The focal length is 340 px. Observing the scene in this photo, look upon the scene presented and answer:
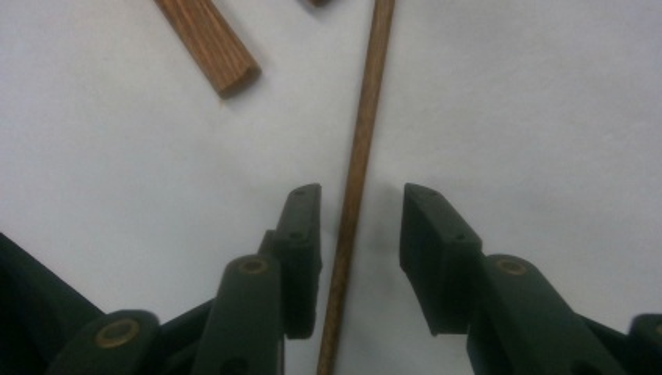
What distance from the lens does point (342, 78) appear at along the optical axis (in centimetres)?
11.6

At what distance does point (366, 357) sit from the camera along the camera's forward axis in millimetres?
122

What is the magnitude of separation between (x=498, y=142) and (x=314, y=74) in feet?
0.217

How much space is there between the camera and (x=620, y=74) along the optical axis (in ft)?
0.350

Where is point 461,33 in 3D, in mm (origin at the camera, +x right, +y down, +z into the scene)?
(43, -51, 111)

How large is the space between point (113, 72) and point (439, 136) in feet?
0.394

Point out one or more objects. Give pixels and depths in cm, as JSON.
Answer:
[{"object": "chopstick", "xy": [367, 100], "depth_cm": 11.5}]

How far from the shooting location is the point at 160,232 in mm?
127

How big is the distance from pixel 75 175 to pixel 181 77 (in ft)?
0.186

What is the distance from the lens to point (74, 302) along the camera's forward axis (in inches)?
5.19

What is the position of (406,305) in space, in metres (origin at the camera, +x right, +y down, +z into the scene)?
(0.027, 0.042, 0.119)

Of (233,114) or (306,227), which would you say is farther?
(233,114)

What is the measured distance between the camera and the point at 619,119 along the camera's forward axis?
0.108 metres

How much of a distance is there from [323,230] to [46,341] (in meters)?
0.120

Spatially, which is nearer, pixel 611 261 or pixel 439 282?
pixel 439 282

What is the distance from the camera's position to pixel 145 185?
12.6cm

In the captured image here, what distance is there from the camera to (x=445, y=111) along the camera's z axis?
0.113 meters
